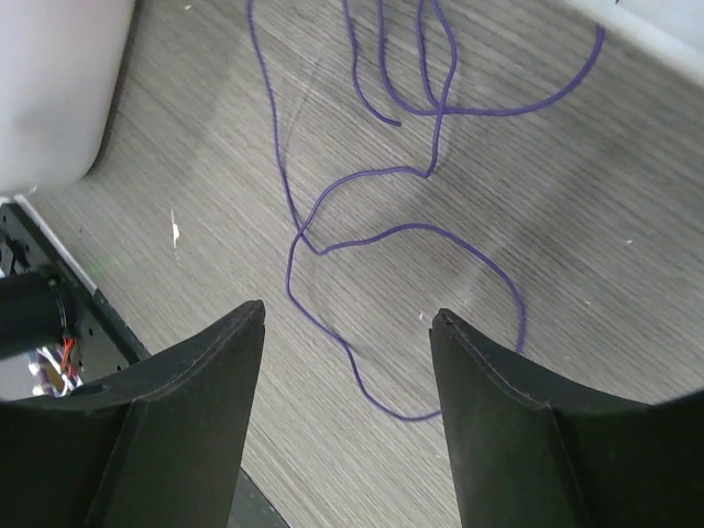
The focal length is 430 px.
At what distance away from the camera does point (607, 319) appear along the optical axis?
155 millimetres

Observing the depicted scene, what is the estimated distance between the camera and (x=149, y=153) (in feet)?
0.879

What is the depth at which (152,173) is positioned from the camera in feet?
0.885

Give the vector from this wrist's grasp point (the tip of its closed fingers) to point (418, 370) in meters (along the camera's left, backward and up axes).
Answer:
(-0.033, -0.050, -0.031)

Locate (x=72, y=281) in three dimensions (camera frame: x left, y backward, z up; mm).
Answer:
(223, -338, -14)

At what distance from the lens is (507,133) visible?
0.526ft

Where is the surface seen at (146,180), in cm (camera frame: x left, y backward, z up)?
(13.3, -27.4, 5.3)

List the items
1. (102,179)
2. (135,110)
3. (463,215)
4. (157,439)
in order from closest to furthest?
(157,439)
(463,215)
(135,110)
(102,179)

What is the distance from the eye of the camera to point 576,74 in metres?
0.146

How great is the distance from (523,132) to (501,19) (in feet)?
0.135

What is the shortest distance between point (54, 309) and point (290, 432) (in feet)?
0.714

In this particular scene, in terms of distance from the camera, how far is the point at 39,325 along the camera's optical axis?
32.0 centimetres

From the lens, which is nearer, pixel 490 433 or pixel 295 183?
pixel 490 433

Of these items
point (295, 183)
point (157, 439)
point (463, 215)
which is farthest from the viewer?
point (295, 183)

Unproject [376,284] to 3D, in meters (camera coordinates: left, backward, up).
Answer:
(-0.011, -0.202, -0.010)

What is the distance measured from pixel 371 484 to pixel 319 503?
0.044m

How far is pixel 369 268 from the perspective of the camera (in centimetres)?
20.3

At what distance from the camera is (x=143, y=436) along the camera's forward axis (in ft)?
0.218

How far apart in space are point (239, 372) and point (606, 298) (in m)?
0.129

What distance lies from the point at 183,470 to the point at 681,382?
0.525 ft

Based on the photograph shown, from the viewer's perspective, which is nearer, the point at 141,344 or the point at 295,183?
the point at 295,183

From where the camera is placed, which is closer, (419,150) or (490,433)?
(490,433)

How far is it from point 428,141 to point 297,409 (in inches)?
6.40

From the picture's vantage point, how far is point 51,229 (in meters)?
0.349

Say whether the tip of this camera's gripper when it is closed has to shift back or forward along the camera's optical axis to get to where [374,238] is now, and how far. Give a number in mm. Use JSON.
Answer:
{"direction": "forward", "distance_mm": 49}

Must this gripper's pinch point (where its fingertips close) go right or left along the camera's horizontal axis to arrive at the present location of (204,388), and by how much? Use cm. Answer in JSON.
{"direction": "left", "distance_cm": 3.0}

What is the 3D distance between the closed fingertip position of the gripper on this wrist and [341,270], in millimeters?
63
